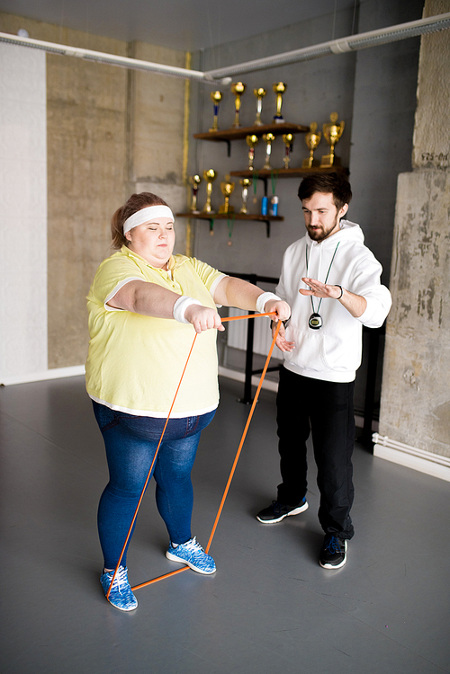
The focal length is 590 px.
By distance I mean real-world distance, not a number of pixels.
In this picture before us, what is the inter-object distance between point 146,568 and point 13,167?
3903 millimetres

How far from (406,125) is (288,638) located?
135 inches

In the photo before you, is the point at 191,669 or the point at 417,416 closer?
the point at 191,669

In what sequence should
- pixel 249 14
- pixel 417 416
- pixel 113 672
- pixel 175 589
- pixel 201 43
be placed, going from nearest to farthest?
1. pixel 113 672
2. pixel 175 589
3. pixel 417 416
4. pixel 249 14
5. pixel 201 43

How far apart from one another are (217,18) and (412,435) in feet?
11.9

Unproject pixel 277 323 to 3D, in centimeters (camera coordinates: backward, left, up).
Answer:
(-236, -21, 5)

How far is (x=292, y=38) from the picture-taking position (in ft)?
16.3

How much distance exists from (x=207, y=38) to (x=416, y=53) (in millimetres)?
2183

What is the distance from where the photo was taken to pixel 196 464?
3658 millimetres

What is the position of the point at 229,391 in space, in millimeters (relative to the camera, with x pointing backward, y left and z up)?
(-5359, -45, -494)

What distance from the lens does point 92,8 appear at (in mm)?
4691

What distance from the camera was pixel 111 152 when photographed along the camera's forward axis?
568cm

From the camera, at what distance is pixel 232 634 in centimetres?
209

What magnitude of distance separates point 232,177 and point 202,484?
134 inches

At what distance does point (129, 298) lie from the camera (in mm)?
1793

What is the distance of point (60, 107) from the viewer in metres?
5.29

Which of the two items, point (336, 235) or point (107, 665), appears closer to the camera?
point (107, 665)

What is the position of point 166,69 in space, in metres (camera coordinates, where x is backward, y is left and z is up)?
(-4.08, 0.41, 1.85)

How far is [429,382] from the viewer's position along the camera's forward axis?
3648 millimetres

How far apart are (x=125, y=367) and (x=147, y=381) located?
0.28 ft

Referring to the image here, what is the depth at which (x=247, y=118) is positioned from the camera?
5492 mm

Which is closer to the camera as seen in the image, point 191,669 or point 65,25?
point 191,669

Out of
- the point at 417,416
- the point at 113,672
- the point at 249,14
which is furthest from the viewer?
the point at 249,14
